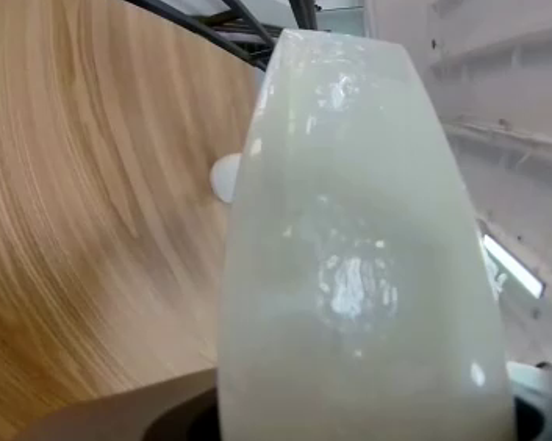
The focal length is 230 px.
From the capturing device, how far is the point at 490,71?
2.482 m

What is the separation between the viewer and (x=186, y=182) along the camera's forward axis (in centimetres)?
46.8

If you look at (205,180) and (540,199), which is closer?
(205,180)

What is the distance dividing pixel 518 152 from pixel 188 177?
3885mm

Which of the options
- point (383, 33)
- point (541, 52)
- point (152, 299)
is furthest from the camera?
point (383, 33)

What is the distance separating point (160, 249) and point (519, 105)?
13.741ft

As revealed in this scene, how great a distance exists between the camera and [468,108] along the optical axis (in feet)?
10.889

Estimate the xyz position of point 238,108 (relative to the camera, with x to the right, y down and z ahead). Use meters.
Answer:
(-0.133, -0.353, 0.761)

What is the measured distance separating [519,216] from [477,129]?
1.697m

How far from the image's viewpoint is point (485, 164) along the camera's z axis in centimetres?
293.6

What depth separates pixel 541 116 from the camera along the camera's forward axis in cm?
161.4

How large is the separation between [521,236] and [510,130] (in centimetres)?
164.2

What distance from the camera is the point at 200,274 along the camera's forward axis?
450 millimetres

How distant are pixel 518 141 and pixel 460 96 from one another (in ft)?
7.124

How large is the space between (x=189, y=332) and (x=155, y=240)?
0.154 metres

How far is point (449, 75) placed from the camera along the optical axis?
3773mm

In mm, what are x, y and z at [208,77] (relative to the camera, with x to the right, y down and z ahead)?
(-187, -355, 585)

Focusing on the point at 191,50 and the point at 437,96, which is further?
the point at 437,96

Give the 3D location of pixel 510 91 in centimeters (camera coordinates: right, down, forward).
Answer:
(320.0, -211.0, 212.3)

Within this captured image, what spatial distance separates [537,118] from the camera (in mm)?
1704

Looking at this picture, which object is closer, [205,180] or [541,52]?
[205,180]

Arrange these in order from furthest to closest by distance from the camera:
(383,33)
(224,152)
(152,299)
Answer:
1. (383,33)
2. (224,152)
3. (152,299)

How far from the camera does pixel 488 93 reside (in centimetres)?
264.2
